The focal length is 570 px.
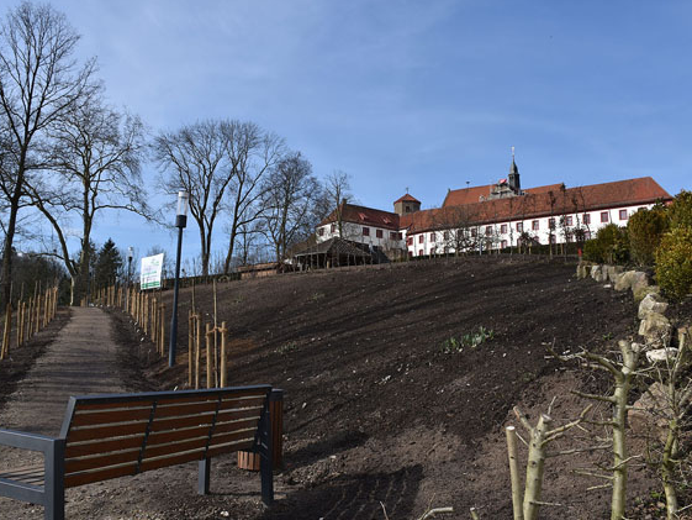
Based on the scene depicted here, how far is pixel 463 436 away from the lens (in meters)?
5.12

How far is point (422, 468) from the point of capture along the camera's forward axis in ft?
15.7

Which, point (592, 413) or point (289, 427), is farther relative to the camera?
point (289, 427)

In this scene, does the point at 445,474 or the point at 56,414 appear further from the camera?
the point at 56,414

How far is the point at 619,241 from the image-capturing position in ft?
38.7

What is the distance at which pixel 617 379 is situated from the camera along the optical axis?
207cm

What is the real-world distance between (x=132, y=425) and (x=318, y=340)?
7.02 metres

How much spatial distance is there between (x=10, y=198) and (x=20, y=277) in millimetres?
24155

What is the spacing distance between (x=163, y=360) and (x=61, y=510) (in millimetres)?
10541

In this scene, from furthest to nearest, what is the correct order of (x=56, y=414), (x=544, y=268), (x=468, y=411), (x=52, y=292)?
(x=52, y=292) > (x=544, y=268) > (x=56, y=414) > (x=468, y=411)

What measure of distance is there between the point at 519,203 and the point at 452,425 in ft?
184

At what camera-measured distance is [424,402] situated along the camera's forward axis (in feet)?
19.8

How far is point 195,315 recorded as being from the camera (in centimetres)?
1000

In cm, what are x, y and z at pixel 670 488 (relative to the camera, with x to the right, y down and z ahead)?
(144, 101, 254)

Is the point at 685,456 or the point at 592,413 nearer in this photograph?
the point at 685,456

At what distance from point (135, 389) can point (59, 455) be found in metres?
7.51

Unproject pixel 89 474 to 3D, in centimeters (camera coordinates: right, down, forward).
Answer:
(-146, 122, 324)

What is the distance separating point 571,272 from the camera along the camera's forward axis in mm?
12492

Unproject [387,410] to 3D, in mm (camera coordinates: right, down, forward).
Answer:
(449, 1611, 6106)

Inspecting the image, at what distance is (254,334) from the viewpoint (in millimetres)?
13050

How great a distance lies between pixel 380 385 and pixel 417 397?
779 mm

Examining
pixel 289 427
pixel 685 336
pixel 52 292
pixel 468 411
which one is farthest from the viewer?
pixel 52 292

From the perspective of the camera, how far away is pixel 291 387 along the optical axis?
7.95 metres
